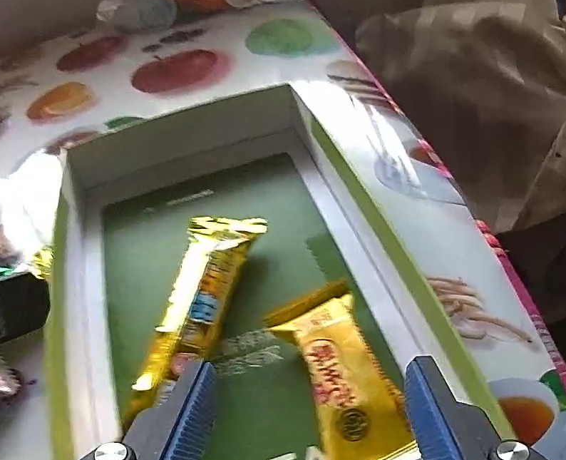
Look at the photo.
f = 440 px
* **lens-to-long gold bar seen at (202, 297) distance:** 0.180 m
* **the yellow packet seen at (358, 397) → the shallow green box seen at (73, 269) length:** 0.153 m
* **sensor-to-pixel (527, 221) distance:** 0.471 m
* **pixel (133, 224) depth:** 0.241 m
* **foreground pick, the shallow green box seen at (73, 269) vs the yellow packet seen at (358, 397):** the yellow packet
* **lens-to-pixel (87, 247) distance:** 0.231 m
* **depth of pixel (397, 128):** 0.280 m
